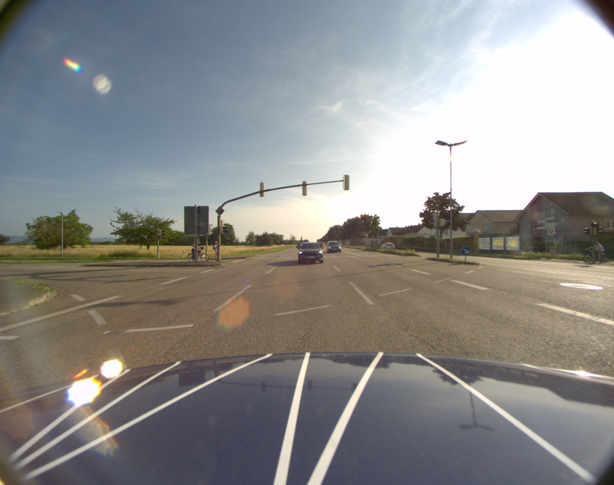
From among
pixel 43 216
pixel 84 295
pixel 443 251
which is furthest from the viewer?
pixel 43 216

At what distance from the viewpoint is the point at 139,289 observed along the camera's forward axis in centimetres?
827

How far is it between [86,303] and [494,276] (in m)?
14.8

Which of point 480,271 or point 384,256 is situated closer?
point 480,271

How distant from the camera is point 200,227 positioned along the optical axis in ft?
54.7

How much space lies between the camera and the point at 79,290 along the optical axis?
8461 mm

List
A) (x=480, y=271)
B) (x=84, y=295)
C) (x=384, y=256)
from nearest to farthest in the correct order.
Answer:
(x=84, y=295), (x=480, y=271), (x=384, y=256)

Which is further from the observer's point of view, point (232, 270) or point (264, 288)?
point (232, 270)

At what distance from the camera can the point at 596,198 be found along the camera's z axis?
124 ft

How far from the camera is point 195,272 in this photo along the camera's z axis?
13.0 meters

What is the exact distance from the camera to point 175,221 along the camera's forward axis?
42.2m

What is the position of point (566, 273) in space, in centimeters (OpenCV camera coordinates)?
(1267, 141, 1056)

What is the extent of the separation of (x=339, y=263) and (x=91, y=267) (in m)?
18.6

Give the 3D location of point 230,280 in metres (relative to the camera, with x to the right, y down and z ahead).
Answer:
(-3.59, 1.62, 9.92)

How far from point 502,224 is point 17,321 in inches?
2699

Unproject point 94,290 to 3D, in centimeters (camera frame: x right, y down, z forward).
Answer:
(-829, 176, 837)

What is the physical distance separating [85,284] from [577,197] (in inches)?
2572

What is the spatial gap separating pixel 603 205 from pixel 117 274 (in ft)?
216

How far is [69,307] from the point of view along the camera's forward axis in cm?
606

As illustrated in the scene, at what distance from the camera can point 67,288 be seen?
882cm

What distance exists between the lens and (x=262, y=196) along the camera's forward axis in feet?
56.7

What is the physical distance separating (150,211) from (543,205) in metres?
71.6

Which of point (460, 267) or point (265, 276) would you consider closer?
point (265, 276)
